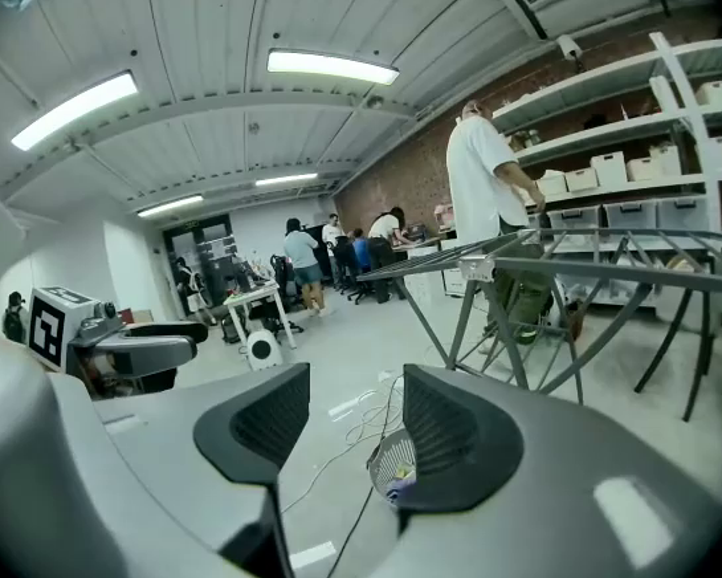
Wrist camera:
Which of these is closer to the viewer: the surface at 402,306 or the surface at 278,300?
Answer: The surface at 278,300
Along the viewing direction, how far away is the surface at 386,251?
Answer: 2.73m
which one is more distant the surface at 465,320 or the surface at 330,306
Answer: The surface at 330,306
